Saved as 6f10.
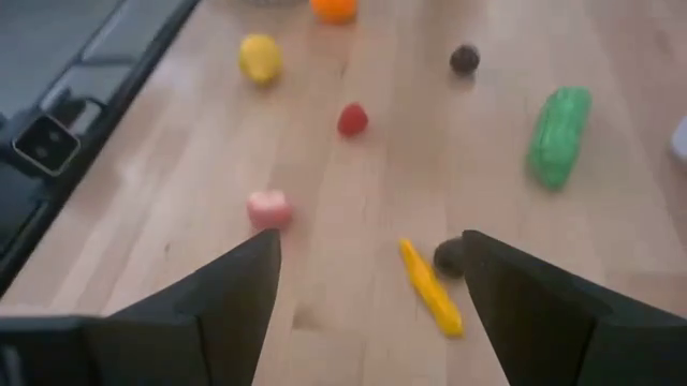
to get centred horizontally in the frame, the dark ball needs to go left.
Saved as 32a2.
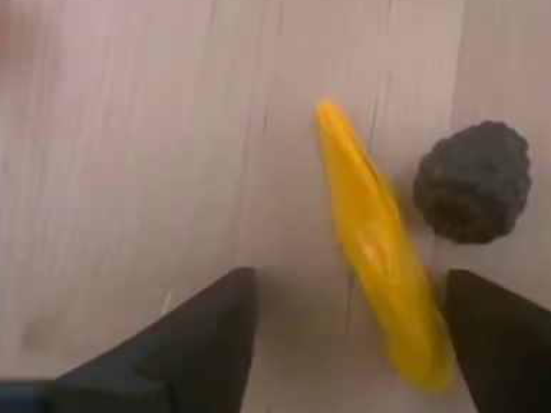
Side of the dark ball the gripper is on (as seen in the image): left
